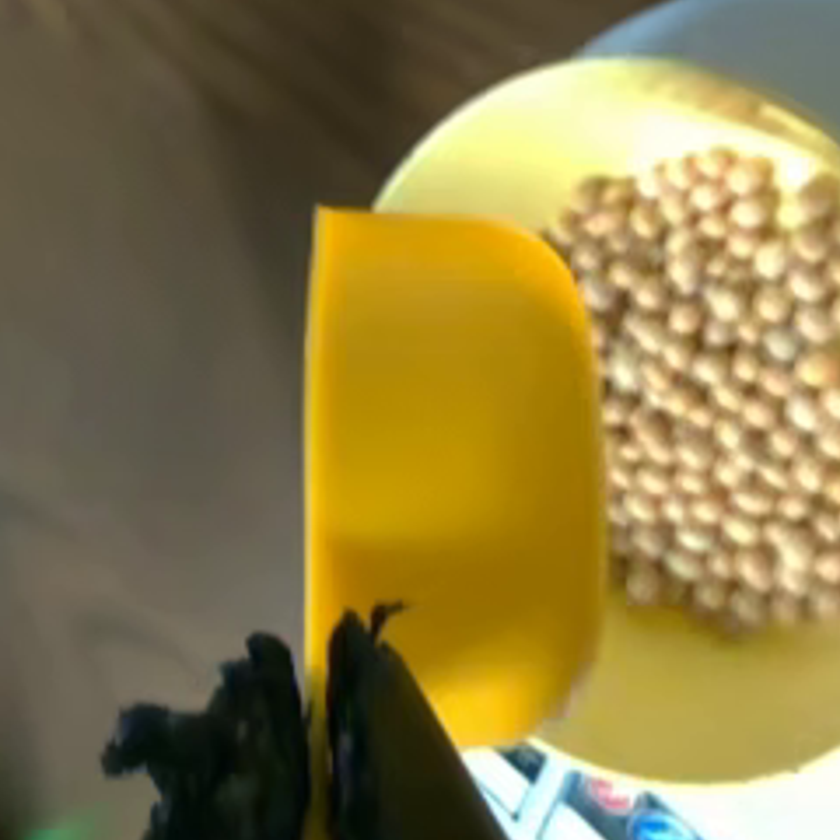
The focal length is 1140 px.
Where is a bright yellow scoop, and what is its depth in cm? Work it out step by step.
Pixel: (456, 533)
Edges: (309, 479), (600, 479)
Size in the image = 600 - 309 = 291 px
Real size ~ 3.1 cm
Depth = focal length * real size / size in the image = 1140 * 3.1 / 291 = 12.1 cm
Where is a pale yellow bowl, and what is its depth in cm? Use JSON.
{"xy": [698, 705], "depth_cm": 19.9}
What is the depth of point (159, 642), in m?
0.421
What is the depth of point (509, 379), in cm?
12.1
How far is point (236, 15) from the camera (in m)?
0.361
